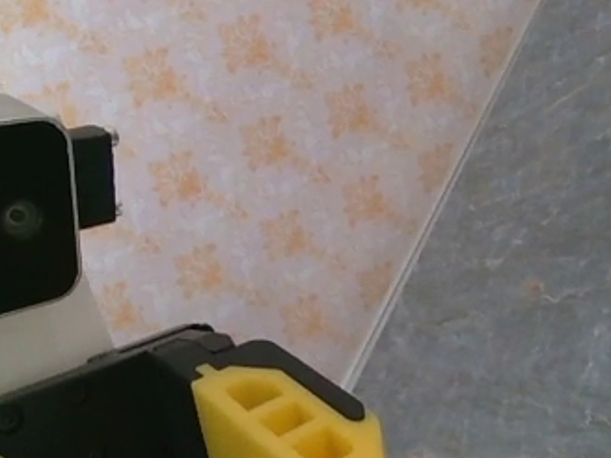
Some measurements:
Q: How far back from the surface at (34, 397) is the surface at (461, 287) along the optical axis?
A: 17.9 inches.
Q: How far back from the surface at (520, 235) is the surface at (475, 177) along the optical axis?
A: 3.9 inches.
Q: How far back from the surface at (578, 99) is the surface at (138, 323) along the optical axis?
A: 4.7 inches.
Q: what's the real distance the surface at (475, 177) to the surface at (138, 323)
A: 13.8 inches.
Q: depth of the surface at (606, 43)
A: 23.4 inches.
Q: How far is the surface at (520, 235) located from the surface at (461, 287)?
A: 2.7 inches.
